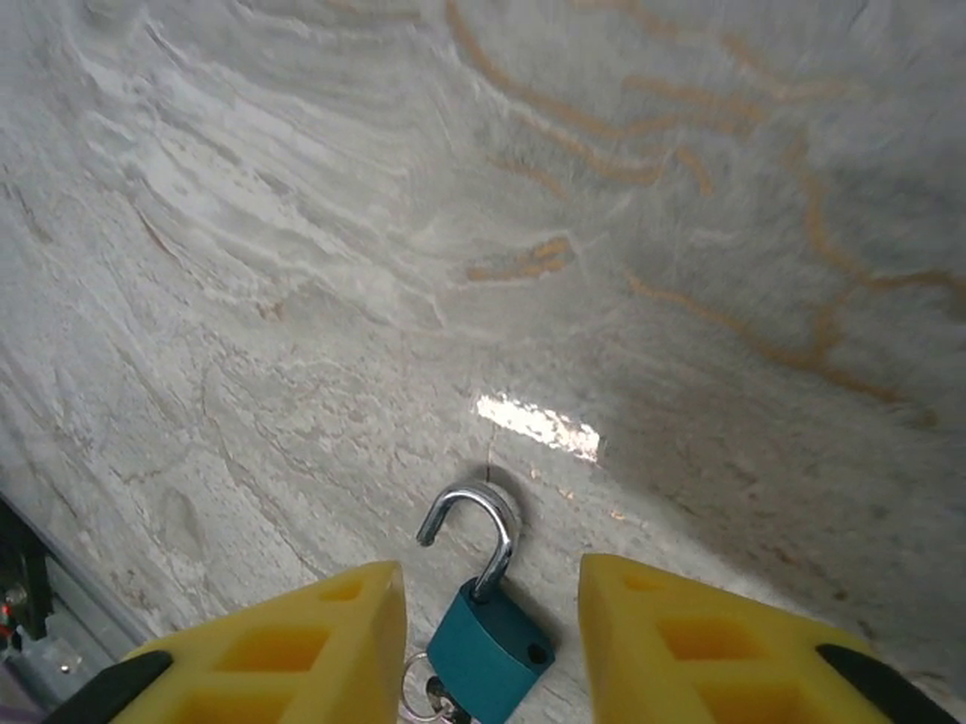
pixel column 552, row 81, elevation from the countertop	0 millimeters
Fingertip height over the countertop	29 millimeters
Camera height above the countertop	96 millimeters
